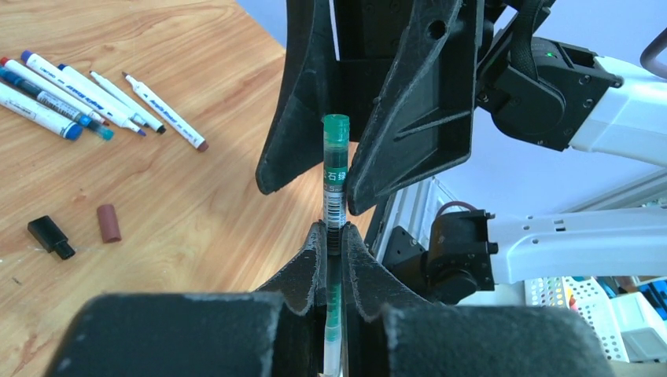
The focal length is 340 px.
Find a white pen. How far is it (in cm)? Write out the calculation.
Position in the image: (149, 97)
Edge pixels: (122, 72), (206, 149)
Size in the image = √((206 − 122)² + (149 − 72)²) = 114 px
Physical size ≈ 11.3 cm
Depth = focal length × physical size / size in the image = 340 × 11.3 / 114 = 33.7 cm
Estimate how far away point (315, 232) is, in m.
0.132
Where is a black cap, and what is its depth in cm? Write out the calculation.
Position in the image: (45, 231)
Edge pixels: (35, 220), (68, 258)
Size in the image = √((68 − 35)² + (258 − 220)²) = 50 px
Physical size ≈ 3.4 cm
Depth = focal length × physical size / size in the image = 340 × 3.4 / 50 = 23.1 cm
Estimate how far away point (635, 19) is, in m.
0.453
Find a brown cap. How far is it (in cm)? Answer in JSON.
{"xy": [107, 217], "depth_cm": 27.0}
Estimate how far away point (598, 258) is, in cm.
31.2
